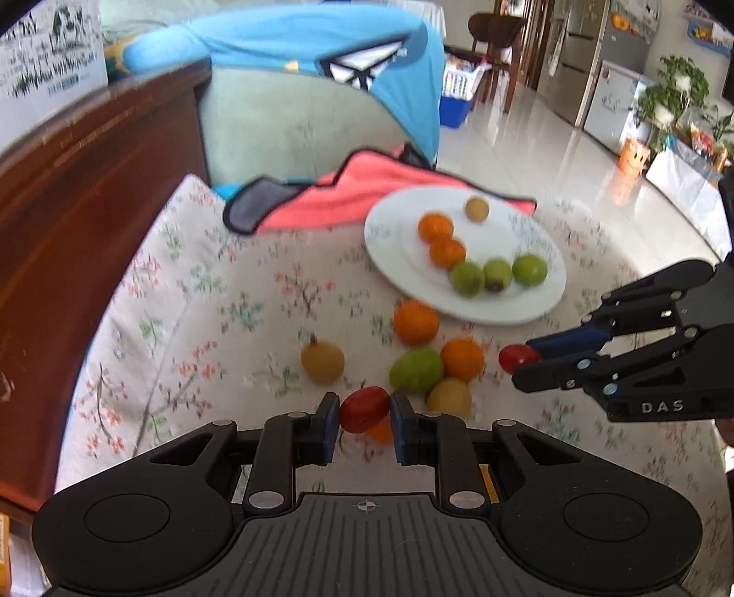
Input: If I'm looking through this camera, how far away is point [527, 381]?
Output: Approx. 182 mm
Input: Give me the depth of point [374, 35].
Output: Approx. 295 mm
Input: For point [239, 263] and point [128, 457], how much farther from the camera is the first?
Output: Approx. 136 mm
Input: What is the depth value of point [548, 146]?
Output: Approx. 1721 mm
